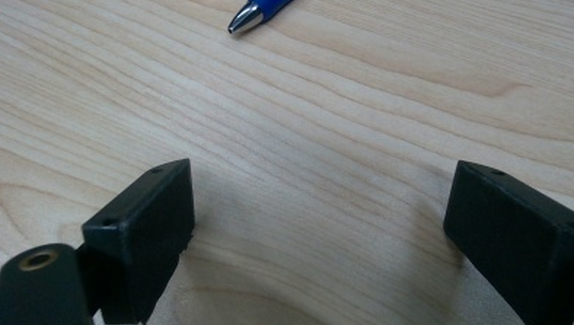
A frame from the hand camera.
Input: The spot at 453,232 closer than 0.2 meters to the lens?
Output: yep
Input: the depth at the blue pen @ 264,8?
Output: 13.9 centimeters
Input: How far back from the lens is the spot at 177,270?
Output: 9.8 centimeters
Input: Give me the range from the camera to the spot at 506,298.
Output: 6.9 centimeters
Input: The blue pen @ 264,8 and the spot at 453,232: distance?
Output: 11.6 centimeters
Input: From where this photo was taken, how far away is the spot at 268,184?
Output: 10.9 centimeters
